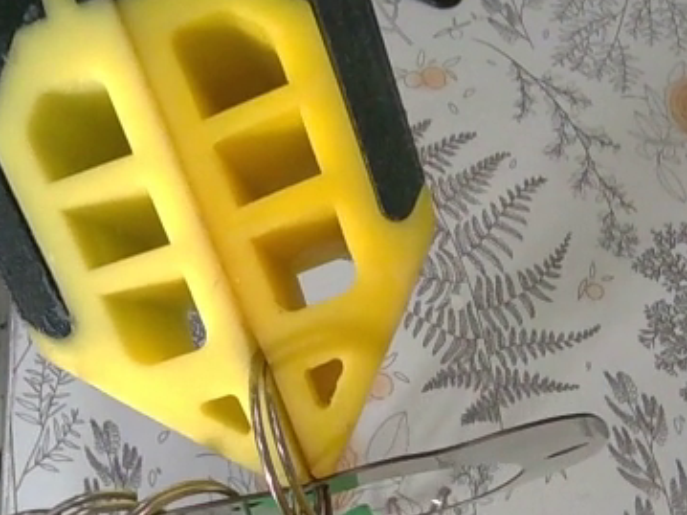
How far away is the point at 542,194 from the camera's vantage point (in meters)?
0.338

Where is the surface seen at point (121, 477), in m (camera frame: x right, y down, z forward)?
(-0.083, 0.082, 0.269)

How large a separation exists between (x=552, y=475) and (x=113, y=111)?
240 mm

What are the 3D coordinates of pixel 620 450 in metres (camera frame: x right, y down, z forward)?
(0.105, 0.074, 0.287)

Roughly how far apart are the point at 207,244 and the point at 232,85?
2.1 centimetres

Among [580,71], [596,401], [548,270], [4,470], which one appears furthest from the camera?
[580,71]

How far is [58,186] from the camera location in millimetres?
86

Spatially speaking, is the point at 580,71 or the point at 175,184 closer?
the point at 175,184

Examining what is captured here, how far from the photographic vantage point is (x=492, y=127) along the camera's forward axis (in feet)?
1.158

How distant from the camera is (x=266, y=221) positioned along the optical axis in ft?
0.287

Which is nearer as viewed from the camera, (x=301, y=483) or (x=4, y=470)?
(x=301, y=483)

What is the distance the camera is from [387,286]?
90mm

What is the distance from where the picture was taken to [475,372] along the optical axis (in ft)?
0.977

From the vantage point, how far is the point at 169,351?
0.097m

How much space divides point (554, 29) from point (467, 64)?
5.0cm

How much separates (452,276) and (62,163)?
241mm

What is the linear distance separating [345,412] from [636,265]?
0.262 metres

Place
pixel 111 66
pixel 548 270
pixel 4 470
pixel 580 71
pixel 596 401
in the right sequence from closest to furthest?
pixel 111 66
pixel 4 470
pixel 596 401
pixel 548 270
pixel 580 71

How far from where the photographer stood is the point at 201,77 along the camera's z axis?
0.089 m

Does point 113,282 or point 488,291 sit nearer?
point 113,282

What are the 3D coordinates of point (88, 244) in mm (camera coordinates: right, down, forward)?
(-31, -2, 89)

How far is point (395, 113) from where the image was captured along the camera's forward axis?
0.285 feet

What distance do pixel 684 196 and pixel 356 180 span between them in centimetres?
29.5
